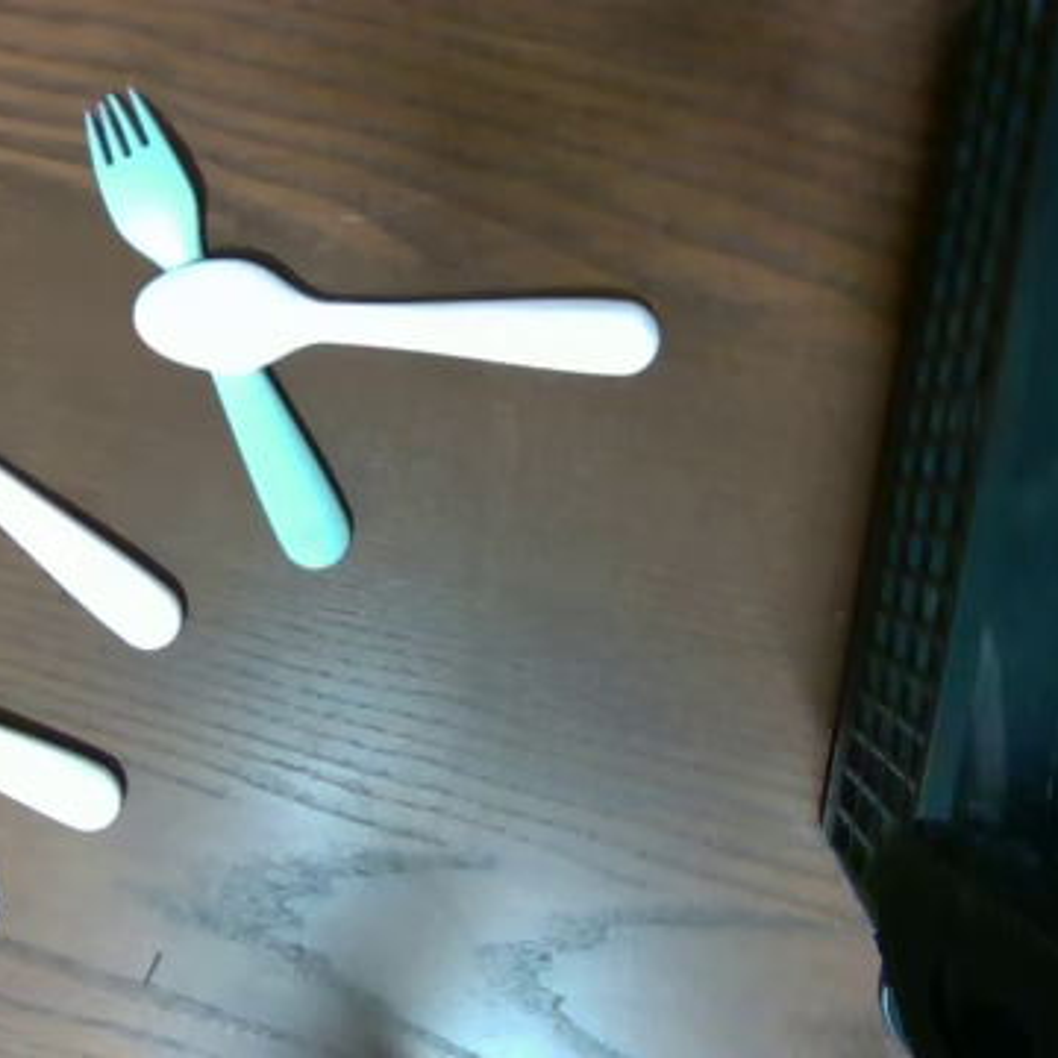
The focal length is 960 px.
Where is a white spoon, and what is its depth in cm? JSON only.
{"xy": [224, 318], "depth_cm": 29.2}
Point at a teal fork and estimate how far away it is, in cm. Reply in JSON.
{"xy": [148, 189], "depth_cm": 28.9}
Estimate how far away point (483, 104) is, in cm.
28.9
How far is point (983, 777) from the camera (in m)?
0.289
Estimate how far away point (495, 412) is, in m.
0.296
